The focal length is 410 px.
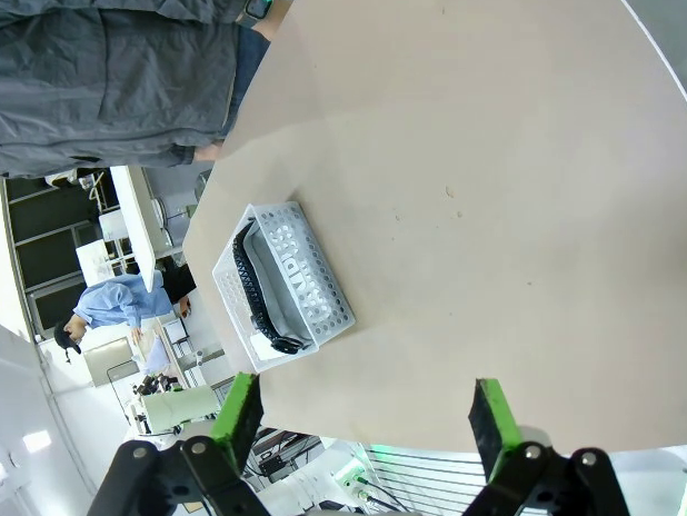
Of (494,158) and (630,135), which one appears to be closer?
(630,135)

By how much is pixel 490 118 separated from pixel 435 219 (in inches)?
4.26

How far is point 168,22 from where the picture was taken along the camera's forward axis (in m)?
0.503

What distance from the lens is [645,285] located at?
21.8 cm

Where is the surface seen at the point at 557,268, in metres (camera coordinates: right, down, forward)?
(0.159, 0.007, 0.273)

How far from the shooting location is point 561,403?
301 millimetres

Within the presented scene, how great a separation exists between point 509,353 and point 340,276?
23.7cm

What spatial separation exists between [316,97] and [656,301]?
0.383 m

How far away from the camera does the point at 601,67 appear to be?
0.195 metres

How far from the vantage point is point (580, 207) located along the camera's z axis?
0.243 metres

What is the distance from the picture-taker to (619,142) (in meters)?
0.205

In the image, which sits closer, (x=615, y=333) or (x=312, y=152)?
(x=615, y=333)

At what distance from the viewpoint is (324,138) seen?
441mm

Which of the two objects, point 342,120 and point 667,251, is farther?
point 342,120

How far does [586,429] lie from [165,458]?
336mm

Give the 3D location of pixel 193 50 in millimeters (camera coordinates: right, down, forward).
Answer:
(-229, -322, 543)

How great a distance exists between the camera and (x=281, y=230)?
48.8 centimetres

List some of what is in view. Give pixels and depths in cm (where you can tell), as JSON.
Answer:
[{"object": "pouch", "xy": [302, 287], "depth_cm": 48.3}, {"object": "basket", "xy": [277, 278]}]
